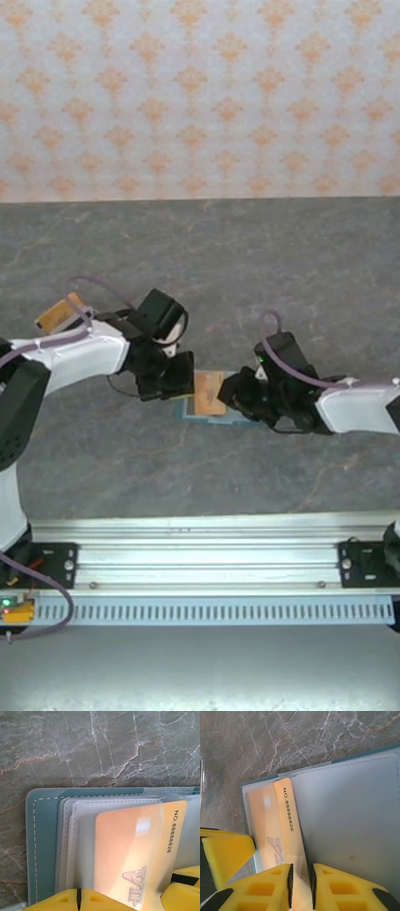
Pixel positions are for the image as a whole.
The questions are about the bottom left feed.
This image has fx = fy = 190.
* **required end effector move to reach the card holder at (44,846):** left by 0.015 metres, up by 0.028 metres, forward by 0.003 metres
